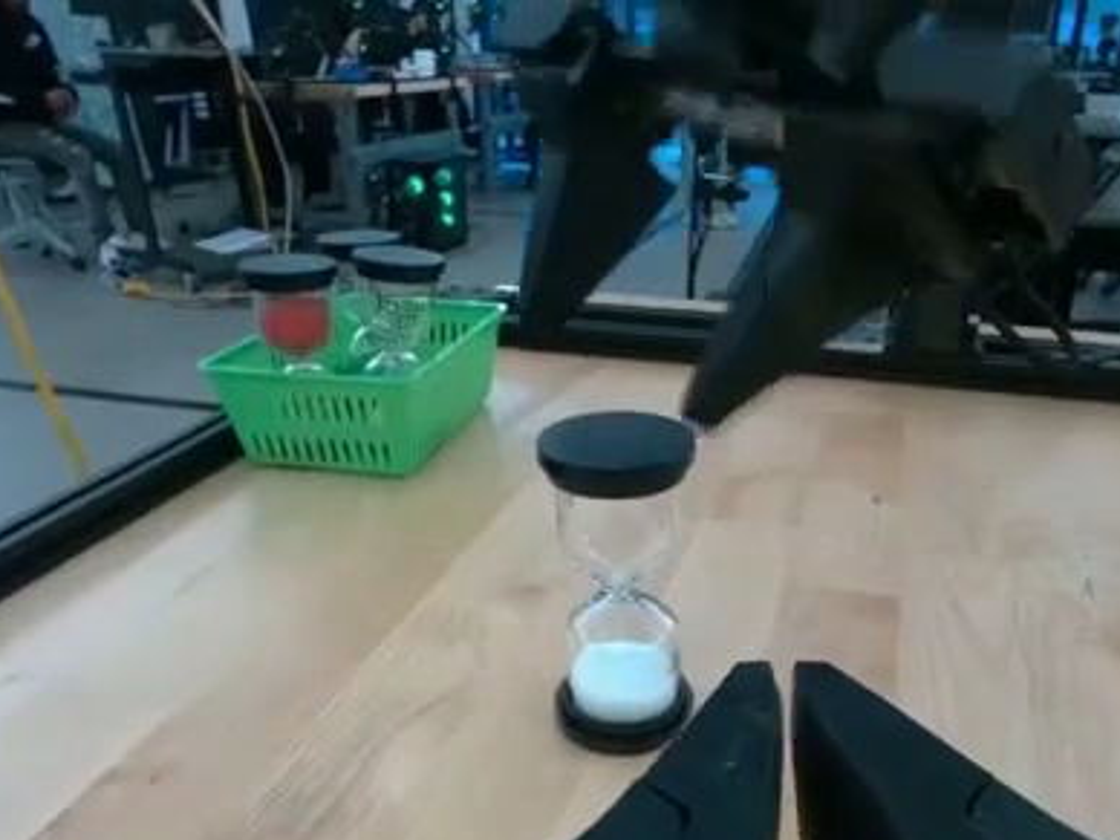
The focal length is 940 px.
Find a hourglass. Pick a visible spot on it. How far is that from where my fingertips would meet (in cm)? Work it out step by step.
Where the fingertips would meet: at (774, 692), depth ~ 11.0 cm
Hourglass: at (613, 451), depth ~ 26.3 cm
Forward = object depth - fingertip depth = 26.3 - 11.0 = 15.3 cm
Right of the fingertips ~ -3.1 cm
Down from the fingertips ~ -4.1 cm
Distance = sqrt(forward**2 + right**2 + down**2) = sqrt(15.3**2 + (-3.1)**2 + (-4.1)**2) = 16.1 cm
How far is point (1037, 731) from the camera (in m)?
0.31
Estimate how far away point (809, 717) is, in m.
0.09
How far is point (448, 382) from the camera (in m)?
0.50
